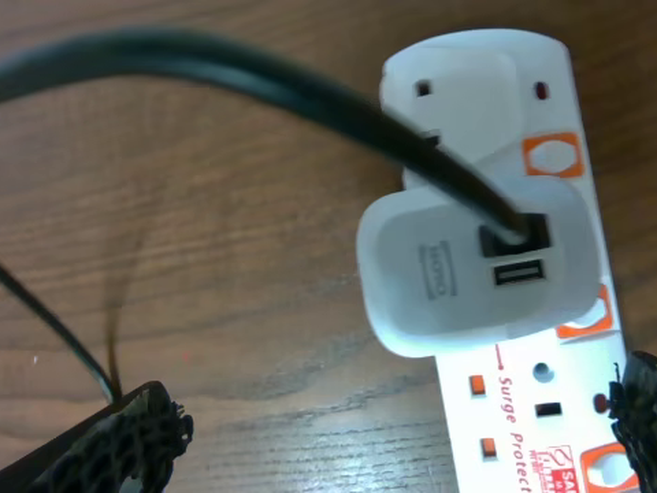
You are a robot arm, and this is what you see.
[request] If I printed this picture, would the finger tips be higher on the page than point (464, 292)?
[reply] no
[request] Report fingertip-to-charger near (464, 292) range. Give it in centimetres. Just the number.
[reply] 4.4
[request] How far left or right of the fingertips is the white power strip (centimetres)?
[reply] right by 3.3
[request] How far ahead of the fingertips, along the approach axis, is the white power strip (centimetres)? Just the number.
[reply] 9.1
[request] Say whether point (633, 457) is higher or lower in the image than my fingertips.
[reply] lower
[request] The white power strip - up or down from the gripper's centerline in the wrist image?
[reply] up
